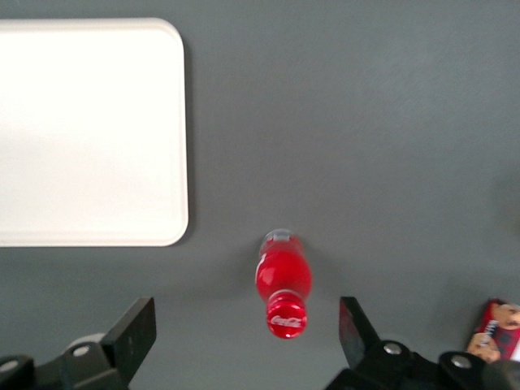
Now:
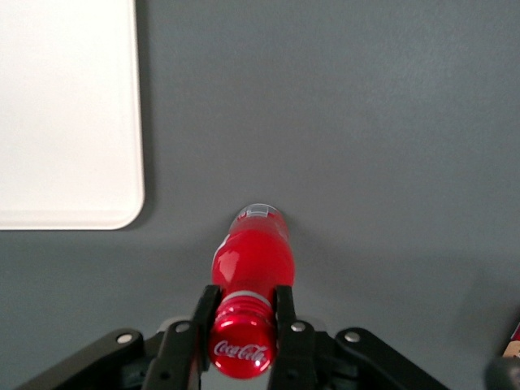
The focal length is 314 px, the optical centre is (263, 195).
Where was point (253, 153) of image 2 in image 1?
[270, 188]
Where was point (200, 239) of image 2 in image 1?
[230, 253]
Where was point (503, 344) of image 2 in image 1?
[469, 335]
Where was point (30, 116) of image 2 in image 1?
[103, 161]
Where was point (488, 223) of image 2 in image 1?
[453, 239]
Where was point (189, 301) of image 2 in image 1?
[221, 302]
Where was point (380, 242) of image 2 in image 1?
[369, 255]
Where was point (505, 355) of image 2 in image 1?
[471, 344]
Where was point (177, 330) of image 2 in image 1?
on the gripper
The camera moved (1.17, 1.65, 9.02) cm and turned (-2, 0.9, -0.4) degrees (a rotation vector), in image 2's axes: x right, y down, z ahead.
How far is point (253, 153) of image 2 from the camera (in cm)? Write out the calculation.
Same point in image 1: (270, 188)
Lens distortion: small
With the camera's turn undone = (270, 188) rotated by (2, -0.9, 0.4) degrees = (265, 177)
Shift in y = 177 - 153 = 24 px
Pixels from centre = 177 - 195 = -18 px
Depth = (focal length * move down - pixels from centre * move ahead) / shift = (314 * 1.65 - (-18) * 9.02) / 24 = (518.1 - (-162.36)) / 24 = 680.46 / 24 = 28.4 cm
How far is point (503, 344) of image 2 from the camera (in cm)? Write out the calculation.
Same point in image 1: (469, 335)
Lens distortion: small
With the camera's turn undone = (469, 335) rotated by (2, -0.9, 0.4) degrees = (458, 322)
Shift in x = 458 - 503 = -45 px
Pixels from centre = 458 - 263 = 195 px
Depth = (focal length * move right - pixels from centre * move ahead) / shift = (314 * 1.17 - 195 * 9.02) / (-45) = (367.38 - 1758.9) / (-45) = -1391.52 / (-45) = 30.9 cm
